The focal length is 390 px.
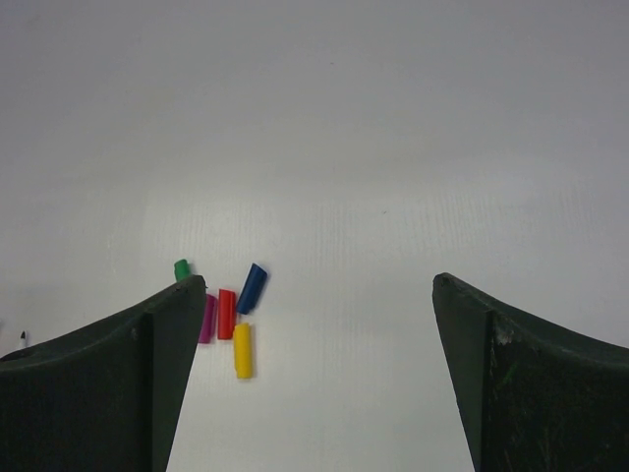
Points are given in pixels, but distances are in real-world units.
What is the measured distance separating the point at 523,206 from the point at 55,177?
452 mm

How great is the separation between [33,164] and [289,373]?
0.363 metres

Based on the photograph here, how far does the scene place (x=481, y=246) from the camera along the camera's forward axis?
0.965 feet

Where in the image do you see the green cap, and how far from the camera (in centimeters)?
(182, 268), 33.4 centimeters

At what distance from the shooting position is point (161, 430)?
0.359 feet

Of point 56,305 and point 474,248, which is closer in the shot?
point 474,248

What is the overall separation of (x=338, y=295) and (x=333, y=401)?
3.10 inches

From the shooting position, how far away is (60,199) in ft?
1.290

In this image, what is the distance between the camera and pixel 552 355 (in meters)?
0.073

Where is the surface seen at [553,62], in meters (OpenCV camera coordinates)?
(0.199, -0.153, 0.325)

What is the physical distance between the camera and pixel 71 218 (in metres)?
0.383

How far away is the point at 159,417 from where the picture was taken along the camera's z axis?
0.108 m

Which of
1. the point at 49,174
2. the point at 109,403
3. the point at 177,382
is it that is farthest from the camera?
the point at 49,174

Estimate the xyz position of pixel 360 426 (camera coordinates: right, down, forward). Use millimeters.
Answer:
(28, 133, 275)

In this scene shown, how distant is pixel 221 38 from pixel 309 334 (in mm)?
326

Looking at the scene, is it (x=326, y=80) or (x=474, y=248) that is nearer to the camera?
(x=474, y=248)

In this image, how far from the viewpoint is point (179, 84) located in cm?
40.6

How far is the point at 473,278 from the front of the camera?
0.289 meters
